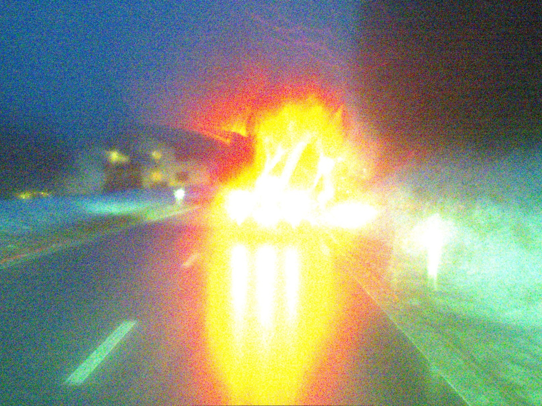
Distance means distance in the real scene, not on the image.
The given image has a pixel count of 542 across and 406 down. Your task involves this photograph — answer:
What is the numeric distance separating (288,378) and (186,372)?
2.74 ft

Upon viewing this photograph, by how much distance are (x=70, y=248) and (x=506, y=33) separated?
13.5 m

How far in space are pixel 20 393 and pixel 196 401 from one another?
4.17 feet

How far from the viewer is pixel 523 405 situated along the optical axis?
759cm

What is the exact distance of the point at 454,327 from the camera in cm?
1263

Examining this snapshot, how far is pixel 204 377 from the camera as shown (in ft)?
29.4

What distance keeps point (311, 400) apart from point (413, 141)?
46267 millimetres

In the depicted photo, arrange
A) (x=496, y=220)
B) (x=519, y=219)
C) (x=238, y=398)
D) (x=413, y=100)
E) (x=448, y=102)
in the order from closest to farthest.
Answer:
(x=238, y=398), (x=519, y=219), (x=496, y=220), (x=448, y=102), (x=413, y=100)

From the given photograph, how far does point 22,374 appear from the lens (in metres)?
8.94

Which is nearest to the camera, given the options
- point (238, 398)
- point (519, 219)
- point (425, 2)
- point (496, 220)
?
point (238, 398)

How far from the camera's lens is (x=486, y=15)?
3305 centimetres

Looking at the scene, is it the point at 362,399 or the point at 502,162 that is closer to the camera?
the point at 362,399

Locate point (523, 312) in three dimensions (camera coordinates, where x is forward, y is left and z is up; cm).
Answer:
(1363, -297, -128)

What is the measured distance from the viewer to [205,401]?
7895mm

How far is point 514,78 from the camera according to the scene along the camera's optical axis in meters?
27.5

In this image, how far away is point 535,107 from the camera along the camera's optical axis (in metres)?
24.2

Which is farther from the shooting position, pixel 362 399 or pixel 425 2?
pixel 425 2

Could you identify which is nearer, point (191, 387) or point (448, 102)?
point (191, 387)

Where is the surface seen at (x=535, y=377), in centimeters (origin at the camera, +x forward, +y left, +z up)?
(820, -187, -122)

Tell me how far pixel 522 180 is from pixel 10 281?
956cm

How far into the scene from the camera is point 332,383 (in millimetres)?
8815

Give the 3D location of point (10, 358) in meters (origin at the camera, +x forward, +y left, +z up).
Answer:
(9.79, 2.20, -1.31)

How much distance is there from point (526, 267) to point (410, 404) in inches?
333
